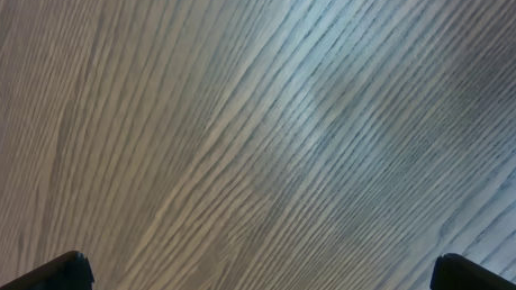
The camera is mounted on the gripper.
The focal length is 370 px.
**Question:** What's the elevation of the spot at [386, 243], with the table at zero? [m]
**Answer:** 0.000

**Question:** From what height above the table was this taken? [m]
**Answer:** 0.233

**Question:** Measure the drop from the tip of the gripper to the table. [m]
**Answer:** 0.157

